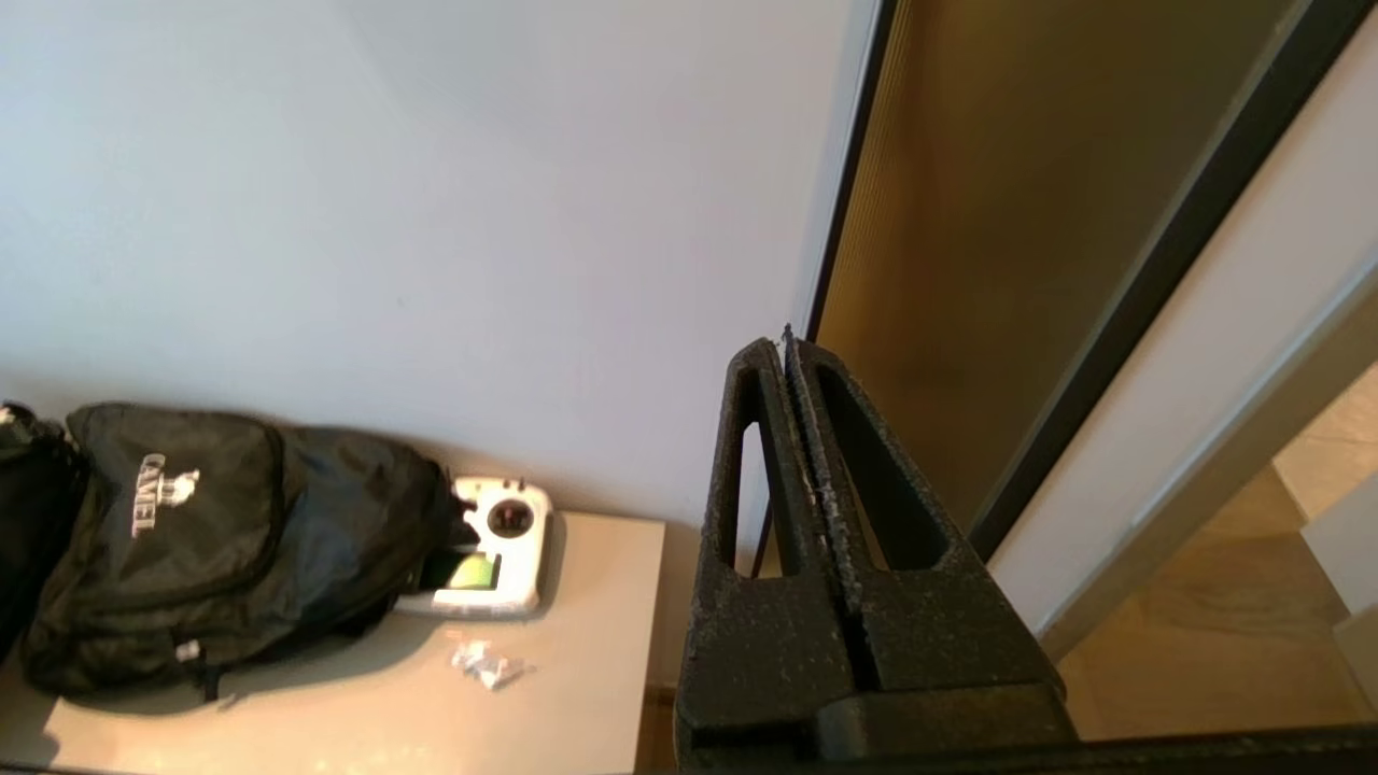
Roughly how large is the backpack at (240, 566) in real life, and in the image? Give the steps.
Actual size ≈ 35.8 cm
Edges: (71, 544), (404, 589)
Size in the image = √((404 − 71)² + (589 − 544)²) = 336 px
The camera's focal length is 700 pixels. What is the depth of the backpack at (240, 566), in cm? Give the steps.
Distance = focal length × actual size / size in the image = 700 × 35.8 / 336 = 74.6 cm
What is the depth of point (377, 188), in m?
0.58
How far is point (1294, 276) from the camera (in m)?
0.55
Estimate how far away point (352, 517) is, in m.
0.73
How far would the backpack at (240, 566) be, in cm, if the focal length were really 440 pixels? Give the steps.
Distance = focal length × actual size / size in the image = 440 × 35.8 / 336 = 46.9 cm
